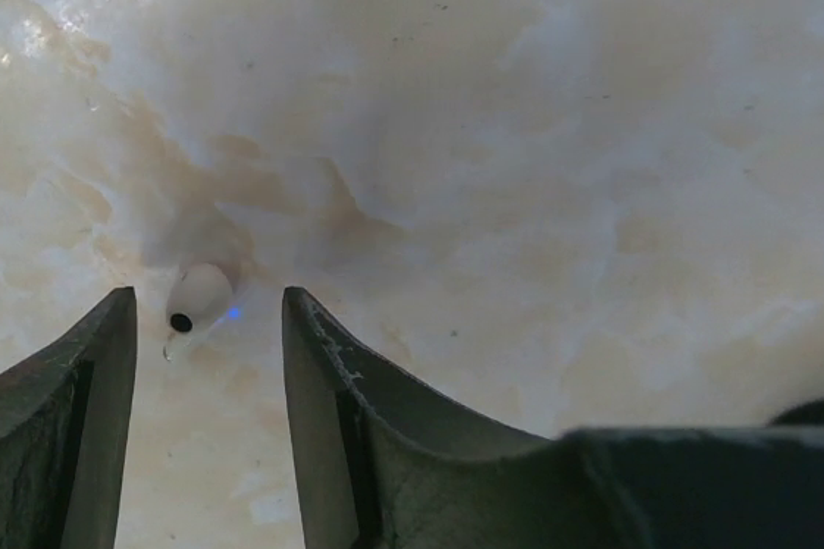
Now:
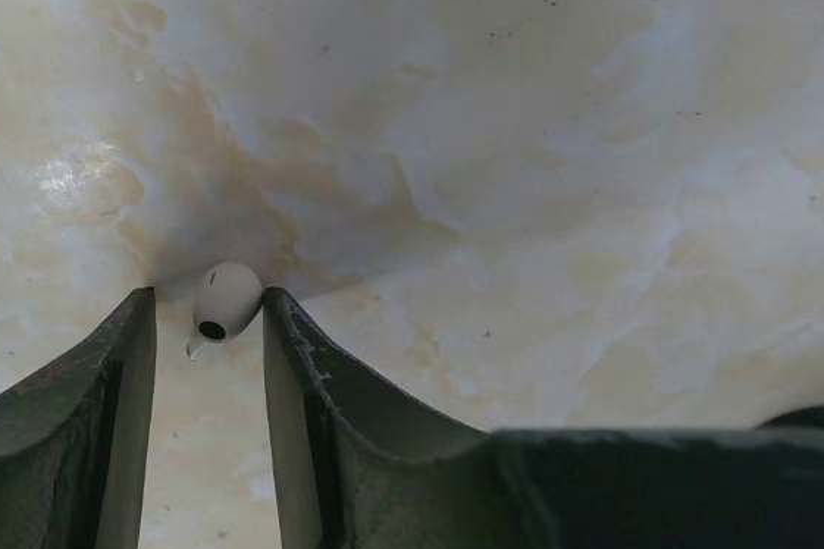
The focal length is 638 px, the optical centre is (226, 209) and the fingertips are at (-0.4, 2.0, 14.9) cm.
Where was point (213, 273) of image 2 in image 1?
[185, 273]
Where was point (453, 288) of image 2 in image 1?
[410, 286]
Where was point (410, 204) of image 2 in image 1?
[352, 205]
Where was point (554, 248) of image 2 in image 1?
[500, 240]
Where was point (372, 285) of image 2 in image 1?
[332, 288]
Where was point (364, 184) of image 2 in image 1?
[307, 188]
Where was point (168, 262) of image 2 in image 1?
[140, 274]
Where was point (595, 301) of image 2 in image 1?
[555, 293]
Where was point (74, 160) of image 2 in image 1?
[48, 184]
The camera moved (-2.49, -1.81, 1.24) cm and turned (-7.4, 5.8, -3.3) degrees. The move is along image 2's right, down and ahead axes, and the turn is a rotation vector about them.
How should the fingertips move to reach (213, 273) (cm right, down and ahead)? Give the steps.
Same point in image 1: (185, 273)
Lens distortion: small
Corrected for the turn = (185, 273) rotated by (7.4, -5.8, 3.3) degrees = (118, 186)
Parallax in x = 118 − 213 = -95 px
Pixels from centre = 118 − 226 = -108 px
Depth = (focal length × move right − pixels from centre × move ahead) ÷ parallax = (638 × (-2.49) − (-108) × 1.24) ÷ (-95) = (-1588.62 − (-133.92)) ÷ (-95) = -1454.7 ÷ (-95) = 15.3 cm
Right of the camera = (x − centre x) × depth ÷ focal length = (213 − 226) × 15.3 ÷ 638 = -0.3 cm
Down from the camera = (y − centre y) × depth ÷ focal length = (273 − 209) × 15.3 ÷ 638 = 1.5 cm
Offset = (right, down, depth) − fingertips = (-0.3, 1.5, 15.3) − (-0.4, 2.0, 14.9) = (0.1, -0.5, 0.4) cm
Between the fingers? maybe
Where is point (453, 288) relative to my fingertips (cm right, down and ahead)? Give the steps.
Same point in image 1: (410, 286)
Lens distortion: small
Corrected for the turn = (410, 286) rotated by (7.4, -5.8, 3.3) degrees = (338, 211)
Parallax in x = 338 − 453 = -115 px
Pixels from centre = 338 − 226 = 112 px
Depth = (focal length × move right − pixels from centre × move ahead) ÷ parallax = (638 × (-2.49) − 112 × 1.24) ÷ (-115) = (-1588.62 − 138.88) ÷ (-115) = -1727.5 ÷ (-115) = 15.0 cm
Right of the camera = (x − centre x) × depth ÷ focal length = (453 − 226) × 15.0 ÷ 638 = 5.3 cm
Down from the camera = (y − centre y) × depth ÷ focal length = (288 − 209) × 15.0 ÷ 638 = 1.9 cm
Offset = (right, down, depth) − fingertips = (5.3, 1.9, 15.0) − (-0.4, 2.0, 14.9) = (5.7, -0.1, 0.1) cm
Between the fingers? no
